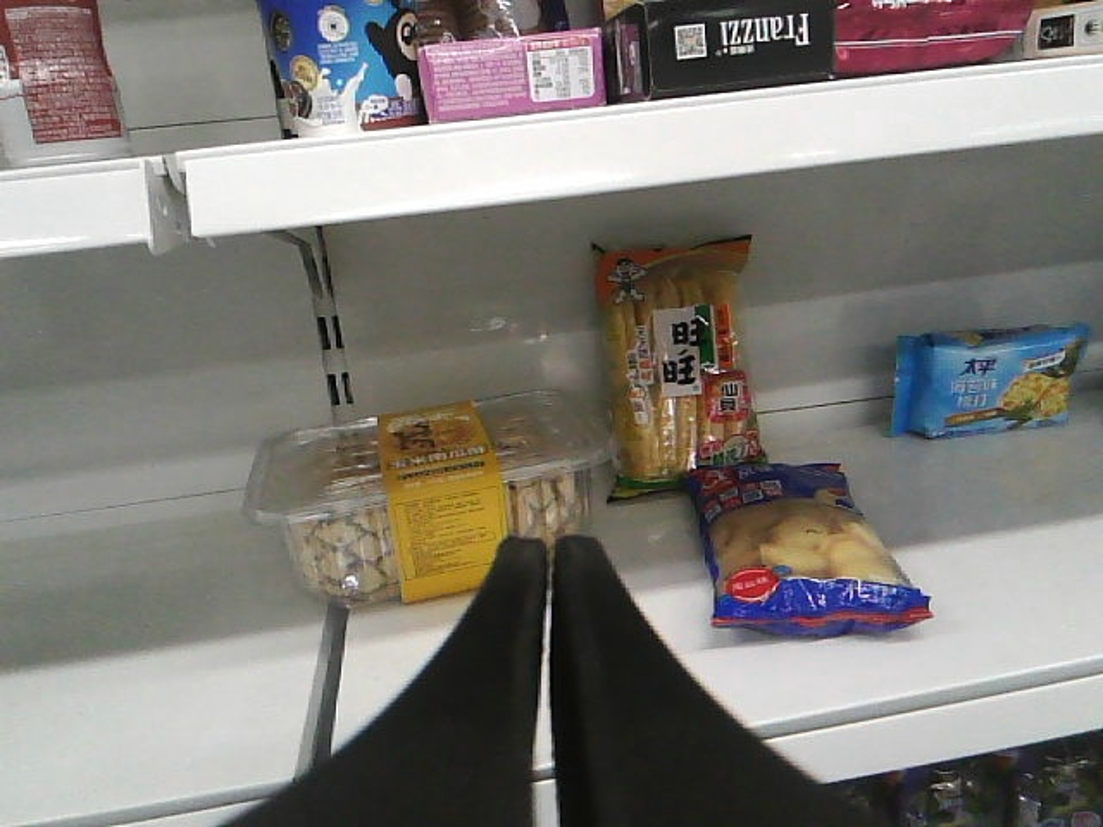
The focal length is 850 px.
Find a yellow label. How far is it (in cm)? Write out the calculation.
Location: (442, 478)
Opposite edges: (389, 509), (503, 491)
Size in pixels = √((503 − 389)² + (509 − 491)²) = 115 px
True size ≈ 7.1 cm
Distance from the camera = focal length × true size / size in pixels = 850 × 7.1 / 115 = 52.5 cm
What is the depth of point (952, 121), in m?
0.338
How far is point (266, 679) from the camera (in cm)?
50.5
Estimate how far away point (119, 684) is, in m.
0.513
